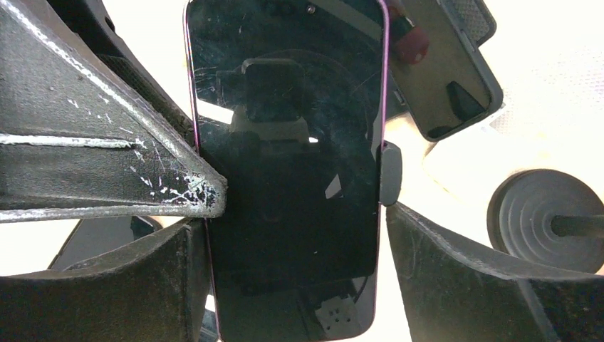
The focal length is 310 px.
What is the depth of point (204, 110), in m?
0.11
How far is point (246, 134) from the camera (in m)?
0.11
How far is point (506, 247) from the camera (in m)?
0.29
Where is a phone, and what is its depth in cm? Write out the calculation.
Position in the image: (449, 88)
Edge pixels: (394, 80), (474, 40)
Size in pixels = sqrt((474 - 394)^2 + (80 - 40)^2) = 89 px
Physical size: about 7.3 cm
Depth = focal length * physical size / size in pixels = 310 * 7.3 / 89 = 25.4 cm
